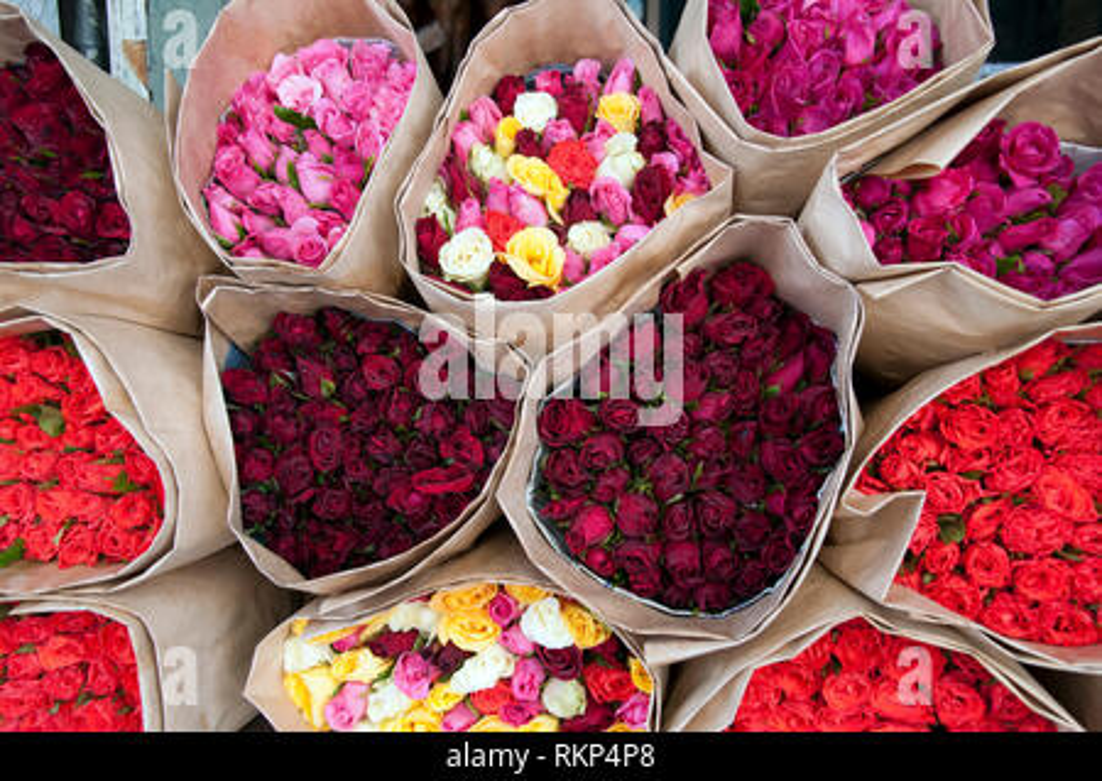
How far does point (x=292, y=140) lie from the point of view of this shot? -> Point (x=292, y=140) sits about 85.8 centimeters away.
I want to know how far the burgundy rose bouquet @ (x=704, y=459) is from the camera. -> It's 76.2 centimeters away.
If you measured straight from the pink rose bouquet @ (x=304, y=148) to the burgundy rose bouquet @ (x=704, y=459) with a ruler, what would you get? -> Estimated: 46.5 centimeters.
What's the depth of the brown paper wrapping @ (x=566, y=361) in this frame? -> It's 75.8 centimeters away.
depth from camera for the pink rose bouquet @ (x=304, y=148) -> The camera is 85.9 centimeters from the pink rose bouquet @ (x=304, y=148).
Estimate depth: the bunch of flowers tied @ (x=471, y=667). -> About 79.7 centimeters.
